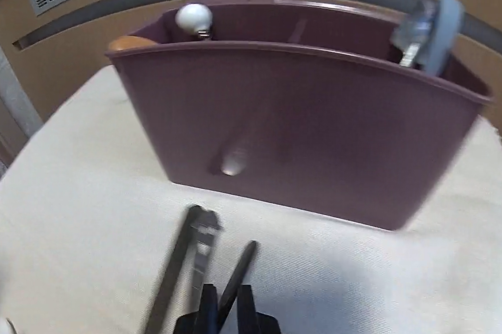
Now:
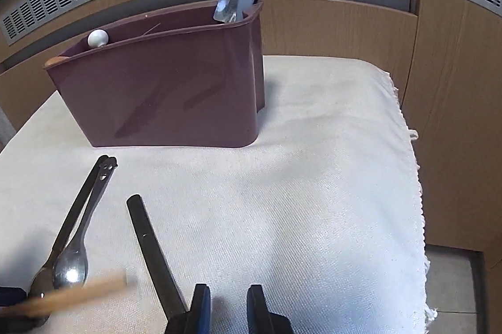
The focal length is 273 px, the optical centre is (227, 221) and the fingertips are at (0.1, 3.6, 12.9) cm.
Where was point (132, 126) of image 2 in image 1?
[240, 166]
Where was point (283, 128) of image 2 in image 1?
[433, 208]
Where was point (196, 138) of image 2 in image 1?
[337, 207]
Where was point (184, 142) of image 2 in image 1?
[317, 207]
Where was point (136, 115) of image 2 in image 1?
[249, 153]
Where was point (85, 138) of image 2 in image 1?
[158, 165]
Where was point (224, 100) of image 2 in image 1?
[399, 168]
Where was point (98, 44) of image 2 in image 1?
[197, 30]
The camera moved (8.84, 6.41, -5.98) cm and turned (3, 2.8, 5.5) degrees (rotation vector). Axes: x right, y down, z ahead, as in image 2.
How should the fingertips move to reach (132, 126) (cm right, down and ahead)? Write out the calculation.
Same point in image 1: (240, 166)
Lens distortion: too large to triangulate
Depth: about 21.7 cm
Right of the camera: about -8.3 cm
Down from the camera: about -8.3 cm
From the fingertips = (right, down, depth) - fingertips = (-8.3, -8.3, 21.7) - (0.1, 3.6, 12.9) = (-8.4, -11.9, 8.8) cm
Between the fingers? no
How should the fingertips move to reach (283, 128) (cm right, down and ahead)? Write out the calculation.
Same point in image 1: (433, 208)
Lens distortion: too large to triangulate
Depth: about 21.8 cm
Right of the camera: about 4.8 cm
Down from the camera: about -7.9 cm
From the fingertips = (right, down, depth) - fingertips = (4.8, -7.9, 21.8) - (0.1, 3.6, 12.9) = (4.7, -11.5, 8.9) cm
Between the fingers? no
